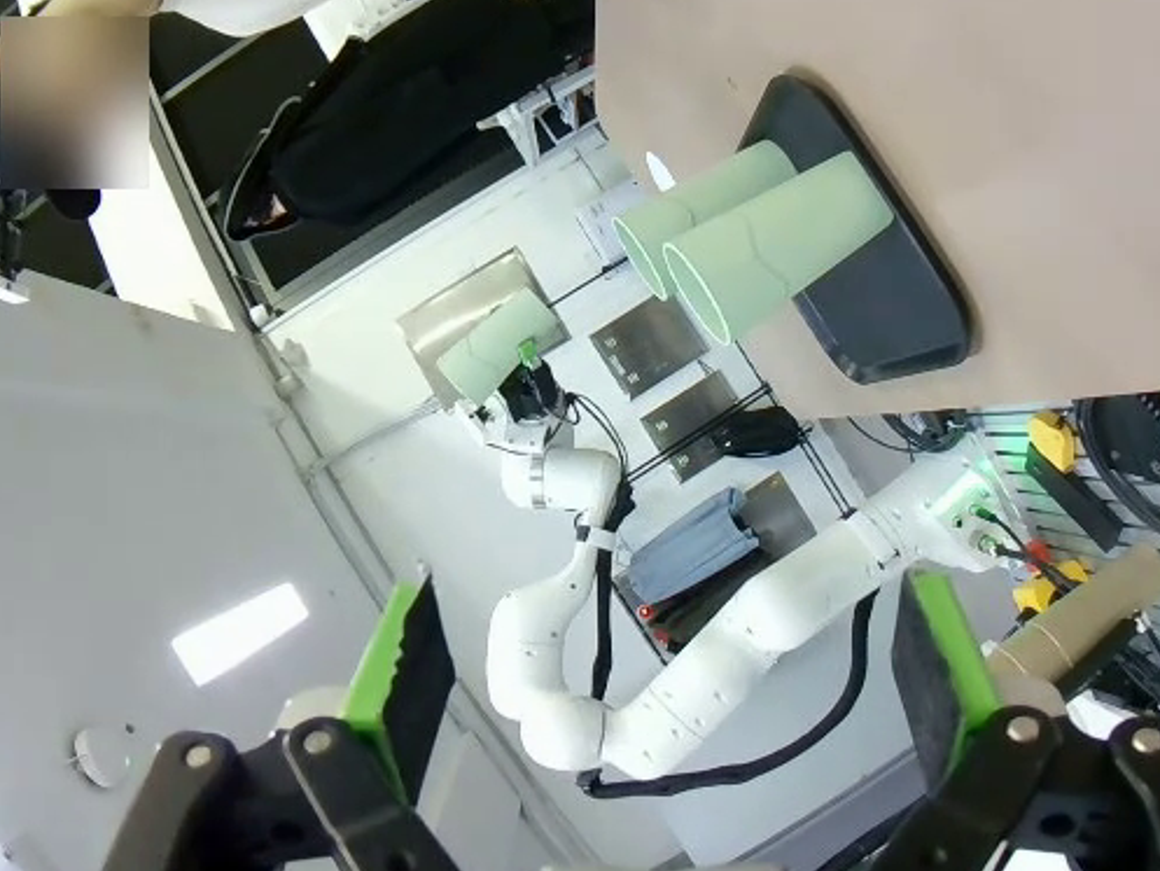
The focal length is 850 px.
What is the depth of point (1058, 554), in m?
0.986
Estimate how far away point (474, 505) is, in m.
4.394
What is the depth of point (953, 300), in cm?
57.9
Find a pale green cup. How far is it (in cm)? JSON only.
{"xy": [750, 258], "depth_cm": 56.8}
